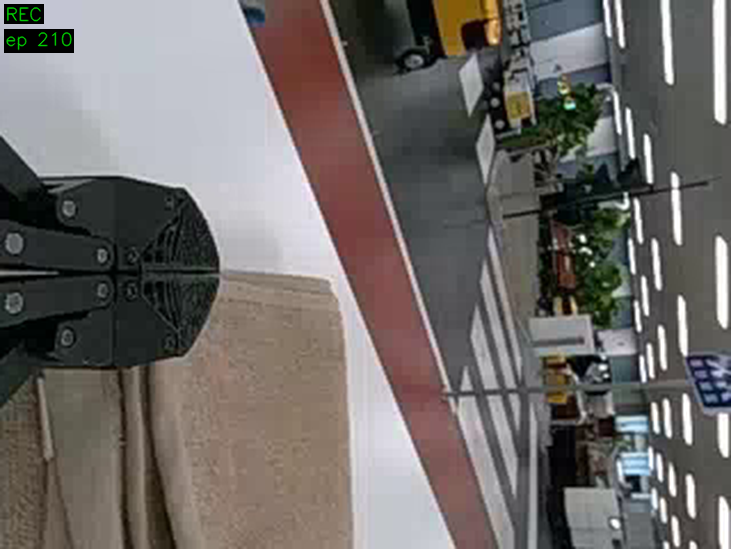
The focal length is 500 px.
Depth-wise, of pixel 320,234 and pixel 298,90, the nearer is pixel 320,234.
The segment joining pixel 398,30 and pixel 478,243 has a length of 2.52 m.
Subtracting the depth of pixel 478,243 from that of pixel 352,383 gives -5.14 m.
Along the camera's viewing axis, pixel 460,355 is 4.14 m out.
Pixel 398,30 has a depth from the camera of 3.96 m.
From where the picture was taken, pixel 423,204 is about 3.87 m away.
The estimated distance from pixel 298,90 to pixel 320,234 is 2.02 m.
